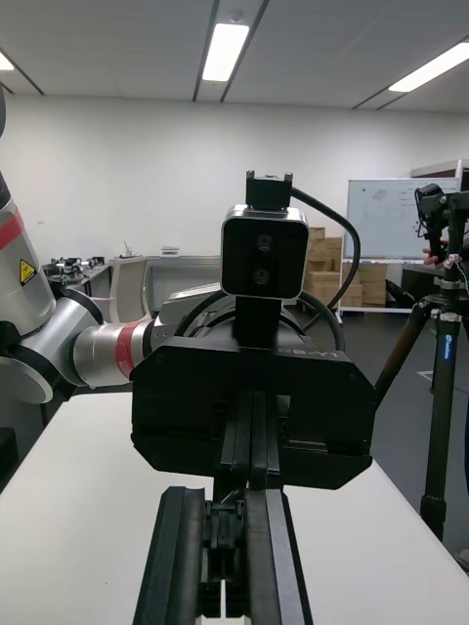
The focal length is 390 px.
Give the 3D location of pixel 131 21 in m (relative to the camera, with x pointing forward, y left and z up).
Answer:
(3.079, 0.792, 2.369)

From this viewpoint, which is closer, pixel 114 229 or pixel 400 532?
pixel 400 532

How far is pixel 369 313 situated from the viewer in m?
5.206

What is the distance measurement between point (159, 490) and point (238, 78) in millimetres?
4513

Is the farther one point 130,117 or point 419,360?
point 130,117

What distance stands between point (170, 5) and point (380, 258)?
3.244 m

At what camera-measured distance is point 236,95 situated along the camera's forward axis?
4.616 metres

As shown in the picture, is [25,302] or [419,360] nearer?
[25,302]

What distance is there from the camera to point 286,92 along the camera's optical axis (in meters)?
4.558

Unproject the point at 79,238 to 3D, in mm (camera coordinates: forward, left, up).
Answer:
(4836, 1887, 946)

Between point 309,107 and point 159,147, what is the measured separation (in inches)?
79.44

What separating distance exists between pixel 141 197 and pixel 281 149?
75.99 inches

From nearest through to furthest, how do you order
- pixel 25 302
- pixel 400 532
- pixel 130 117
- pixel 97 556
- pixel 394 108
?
pixel 25 302 < pixel 97 556 < pixel 400 532 < pixel 130 117 < pixel 394 108

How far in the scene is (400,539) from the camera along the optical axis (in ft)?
1.933

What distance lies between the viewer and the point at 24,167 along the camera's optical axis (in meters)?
4.649

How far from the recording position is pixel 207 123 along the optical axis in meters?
4.843

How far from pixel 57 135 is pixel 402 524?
5.318m

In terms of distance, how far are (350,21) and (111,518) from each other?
3.883 m

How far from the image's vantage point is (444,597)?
496 millimetres

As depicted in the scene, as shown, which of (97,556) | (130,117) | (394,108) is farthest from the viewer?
(394,108)

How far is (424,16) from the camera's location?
3.044m

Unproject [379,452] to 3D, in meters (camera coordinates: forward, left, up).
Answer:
(2.206, -0.869, -0.804)

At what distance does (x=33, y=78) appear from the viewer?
13.629 feet
